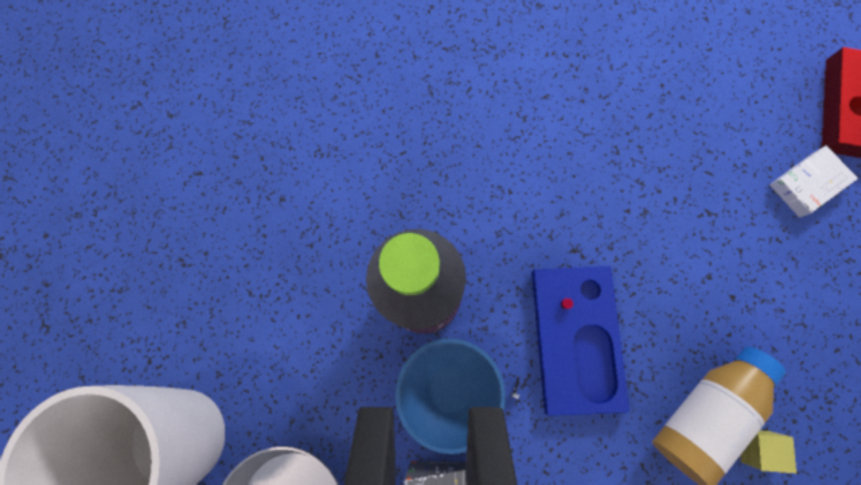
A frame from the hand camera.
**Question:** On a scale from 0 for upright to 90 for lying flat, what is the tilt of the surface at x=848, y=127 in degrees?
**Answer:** 90

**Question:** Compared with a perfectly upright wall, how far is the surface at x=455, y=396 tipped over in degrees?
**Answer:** 90

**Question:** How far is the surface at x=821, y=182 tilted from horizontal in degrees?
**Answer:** 0

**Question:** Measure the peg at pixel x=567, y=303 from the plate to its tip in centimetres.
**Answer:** 0.8

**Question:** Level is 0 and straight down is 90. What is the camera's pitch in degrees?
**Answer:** 77

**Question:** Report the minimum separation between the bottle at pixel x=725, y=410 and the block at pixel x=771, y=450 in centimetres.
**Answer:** 0.4

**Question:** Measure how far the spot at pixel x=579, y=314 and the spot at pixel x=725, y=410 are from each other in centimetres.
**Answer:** 11.7

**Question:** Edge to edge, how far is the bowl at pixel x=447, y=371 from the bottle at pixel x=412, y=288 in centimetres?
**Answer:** 0.7

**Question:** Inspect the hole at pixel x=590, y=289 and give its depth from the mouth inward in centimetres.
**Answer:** 0.8

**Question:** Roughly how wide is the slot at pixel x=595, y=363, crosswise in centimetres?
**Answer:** 3.2

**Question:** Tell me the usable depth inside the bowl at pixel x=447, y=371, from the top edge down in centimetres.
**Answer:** 3.7

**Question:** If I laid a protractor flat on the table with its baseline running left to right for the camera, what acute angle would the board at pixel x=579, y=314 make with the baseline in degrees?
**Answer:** 88

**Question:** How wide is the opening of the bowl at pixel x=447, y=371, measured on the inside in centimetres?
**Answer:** 7.5

